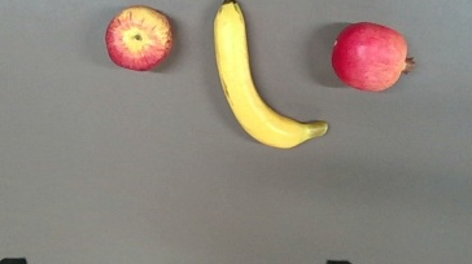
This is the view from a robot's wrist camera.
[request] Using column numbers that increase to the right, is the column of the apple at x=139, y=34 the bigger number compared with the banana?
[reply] no
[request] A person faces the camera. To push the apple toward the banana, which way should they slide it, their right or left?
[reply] left
